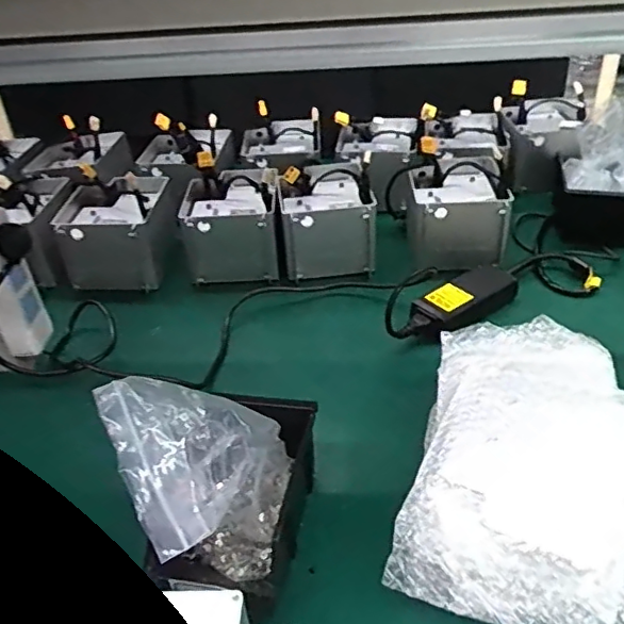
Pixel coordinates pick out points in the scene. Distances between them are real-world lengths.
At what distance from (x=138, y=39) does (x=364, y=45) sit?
0.498 ft

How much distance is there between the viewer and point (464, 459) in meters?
0.481

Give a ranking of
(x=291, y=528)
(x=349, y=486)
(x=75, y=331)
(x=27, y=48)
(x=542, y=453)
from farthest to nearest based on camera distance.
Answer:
(x=75, y=331)
(x=349, y=486)
(x=291, y=528)
(x=542, y=453)
(x=27, y=48)

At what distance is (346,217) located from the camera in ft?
2.647

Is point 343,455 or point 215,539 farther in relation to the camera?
point 343,455

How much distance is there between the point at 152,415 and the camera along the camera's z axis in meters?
0.494

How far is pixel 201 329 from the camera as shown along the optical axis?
0.767m

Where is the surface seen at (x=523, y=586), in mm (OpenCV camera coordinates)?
(141, 183, 412)

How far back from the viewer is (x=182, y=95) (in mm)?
943

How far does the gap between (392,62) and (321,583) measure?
405 millimetres

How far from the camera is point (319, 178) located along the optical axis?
88.8cm

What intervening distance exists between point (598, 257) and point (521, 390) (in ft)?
1.328

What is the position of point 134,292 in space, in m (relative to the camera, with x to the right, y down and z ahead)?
(-0.243, -0.027, 0.844)

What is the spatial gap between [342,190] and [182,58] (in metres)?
0.492

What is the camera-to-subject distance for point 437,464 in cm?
48.4

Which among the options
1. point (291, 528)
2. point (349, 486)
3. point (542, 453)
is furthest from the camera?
point (349, 486)

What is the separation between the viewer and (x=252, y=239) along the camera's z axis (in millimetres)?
823

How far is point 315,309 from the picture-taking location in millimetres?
787

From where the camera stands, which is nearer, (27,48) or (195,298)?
(27,48)

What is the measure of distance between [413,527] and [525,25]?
367mm

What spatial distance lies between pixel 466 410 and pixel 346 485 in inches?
5.94

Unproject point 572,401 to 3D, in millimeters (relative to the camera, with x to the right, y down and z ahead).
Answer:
(214, 74, 507)

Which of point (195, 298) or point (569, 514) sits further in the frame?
point (195, 298)
